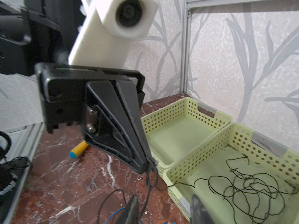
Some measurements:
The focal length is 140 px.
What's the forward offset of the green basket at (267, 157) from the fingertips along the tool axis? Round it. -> 24 cm.
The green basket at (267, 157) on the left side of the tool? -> No.
